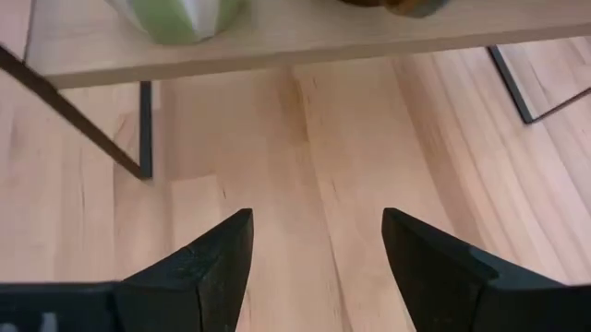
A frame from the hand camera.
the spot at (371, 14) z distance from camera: 0.166 m
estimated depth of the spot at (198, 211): 0.266 m
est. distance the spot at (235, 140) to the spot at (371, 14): 0.172 m
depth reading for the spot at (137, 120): 0.291 m
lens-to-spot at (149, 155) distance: 0.279 m
